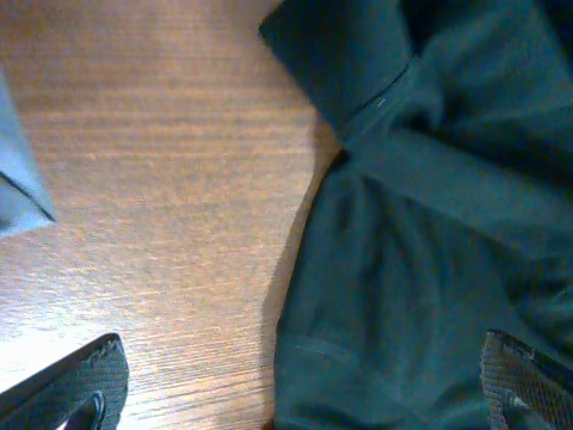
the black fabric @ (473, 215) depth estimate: 234 mm.
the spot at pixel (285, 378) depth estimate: 247 mm.
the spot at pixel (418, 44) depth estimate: 197 mm.
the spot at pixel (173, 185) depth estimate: 209 mm.
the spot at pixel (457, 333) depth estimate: 258 mm.
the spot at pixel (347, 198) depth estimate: 223 mm.
